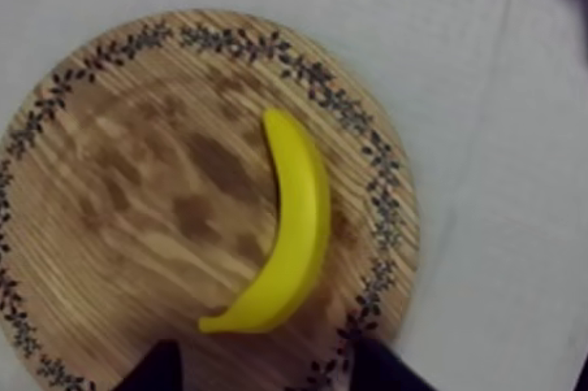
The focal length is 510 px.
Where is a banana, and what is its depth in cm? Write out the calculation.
Pixel: (275, 294)
Edge pixels: (248, 333), (309, 137)
Size in the image = √((309 - 248)² + (333 - 137)²) = 205 px
Actual size ≈ 14.2 cm
Distance from the camera = focal length · actual size / size in the image = 510 · 14.2 / 205 = 35.3 cm
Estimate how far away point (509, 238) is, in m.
0.335
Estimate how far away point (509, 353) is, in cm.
33.1
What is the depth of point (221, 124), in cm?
36.9
